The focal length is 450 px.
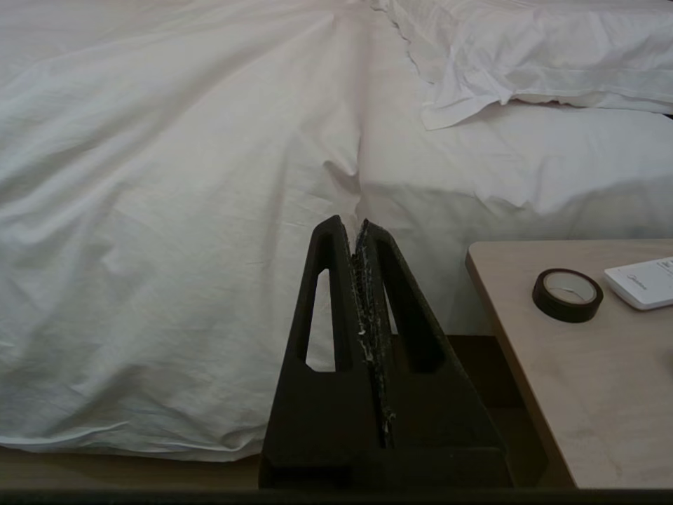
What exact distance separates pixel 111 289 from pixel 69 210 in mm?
85

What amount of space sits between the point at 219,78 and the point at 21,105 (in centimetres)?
19.1

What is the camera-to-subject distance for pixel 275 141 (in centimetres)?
43.6

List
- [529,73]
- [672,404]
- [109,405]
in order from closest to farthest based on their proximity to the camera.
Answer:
1. [672,404]
2. [109,405]
3. [529,73]

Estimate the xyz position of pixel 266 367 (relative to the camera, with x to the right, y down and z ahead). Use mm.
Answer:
(-71, 114, 447)

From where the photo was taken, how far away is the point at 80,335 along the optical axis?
1.457ft

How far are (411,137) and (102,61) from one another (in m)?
0.346

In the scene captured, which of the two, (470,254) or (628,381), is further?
(470,254)

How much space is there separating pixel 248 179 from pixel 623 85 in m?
0.504

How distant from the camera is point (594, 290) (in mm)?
412

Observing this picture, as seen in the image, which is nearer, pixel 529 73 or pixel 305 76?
pixel 305 76

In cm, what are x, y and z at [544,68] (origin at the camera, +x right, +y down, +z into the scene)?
(25.6, -22.8, 57.0)

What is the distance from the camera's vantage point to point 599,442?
31.1 centimetres

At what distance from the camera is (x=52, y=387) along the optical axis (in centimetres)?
47.1

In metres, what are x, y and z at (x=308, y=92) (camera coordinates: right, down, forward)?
(-0.030, -0.166, 0.473)

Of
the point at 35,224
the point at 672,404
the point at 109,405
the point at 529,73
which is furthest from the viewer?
the point at 529,73

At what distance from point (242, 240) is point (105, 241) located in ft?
0.440

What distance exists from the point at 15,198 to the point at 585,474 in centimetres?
51.5

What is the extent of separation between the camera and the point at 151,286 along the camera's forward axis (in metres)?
0.429

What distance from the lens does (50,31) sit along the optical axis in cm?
83.6

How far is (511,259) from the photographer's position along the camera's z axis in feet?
1.550

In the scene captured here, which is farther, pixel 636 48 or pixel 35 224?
pixel 636 48

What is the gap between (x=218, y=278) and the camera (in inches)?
16.80
